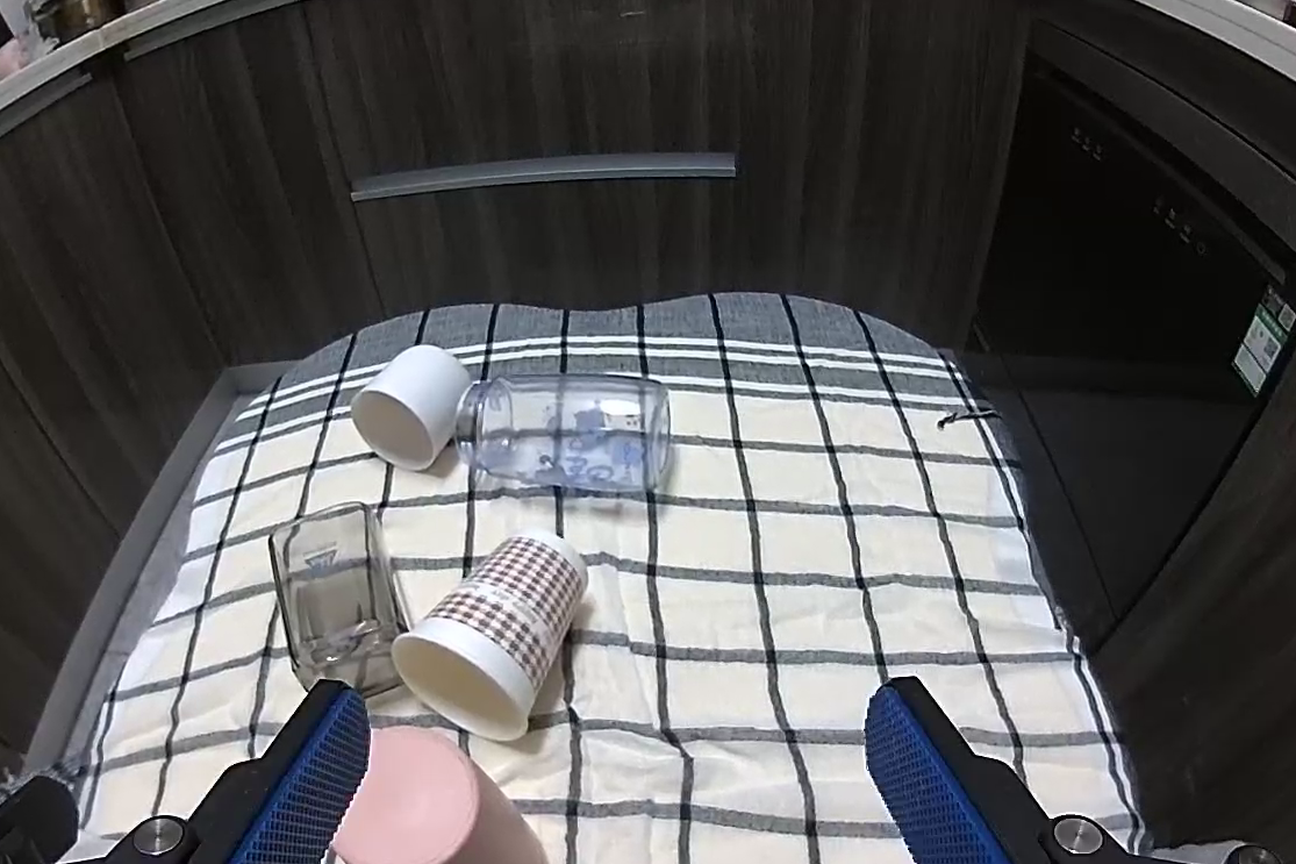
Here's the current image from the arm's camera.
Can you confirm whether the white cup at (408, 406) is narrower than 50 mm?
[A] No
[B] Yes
[A]
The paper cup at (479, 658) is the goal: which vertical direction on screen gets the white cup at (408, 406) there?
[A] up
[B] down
[B]
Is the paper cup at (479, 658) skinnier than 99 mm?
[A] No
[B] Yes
[B]
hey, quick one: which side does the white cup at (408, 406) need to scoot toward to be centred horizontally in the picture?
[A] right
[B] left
[A]
